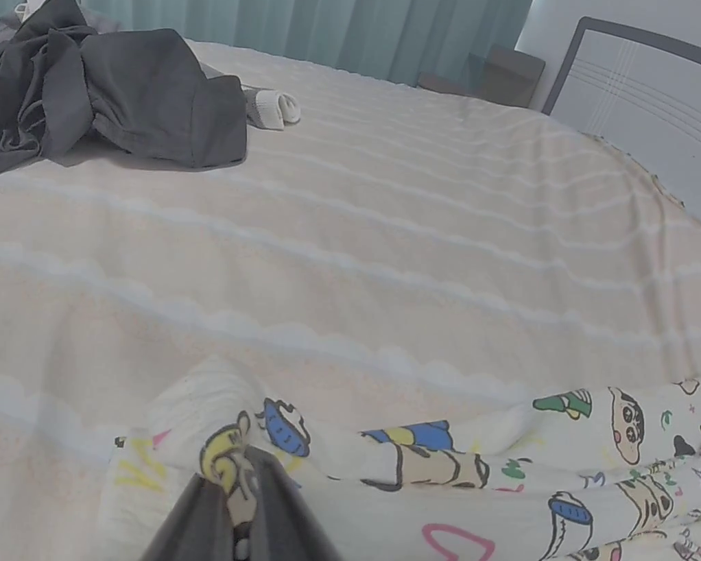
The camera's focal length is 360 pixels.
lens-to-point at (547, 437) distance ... 0.16m
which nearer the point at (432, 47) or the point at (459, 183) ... The point at (459, 183)
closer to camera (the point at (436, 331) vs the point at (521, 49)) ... The point at (436, 331)
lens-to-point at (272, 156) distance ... 0.34m
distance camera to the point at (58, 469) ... 0.09m
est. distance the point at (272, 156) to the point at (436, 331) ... 0.23m
